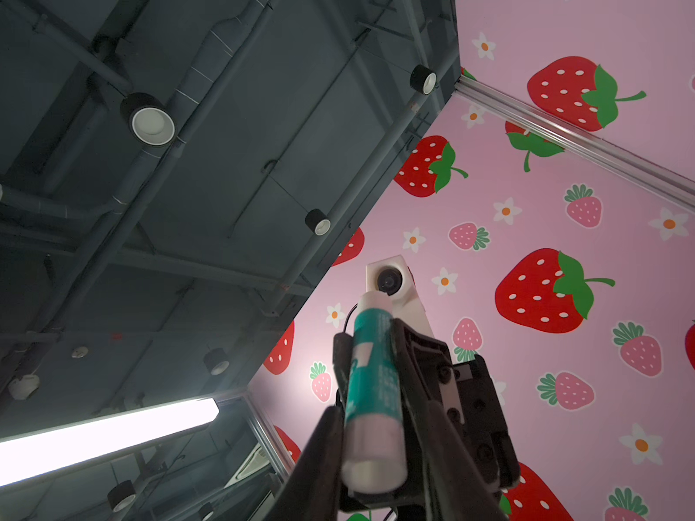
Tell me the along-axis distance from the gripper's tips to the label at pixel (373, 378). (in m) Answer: About 0.007m
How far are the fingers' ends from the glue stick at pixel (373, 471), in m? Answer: About 0.017m
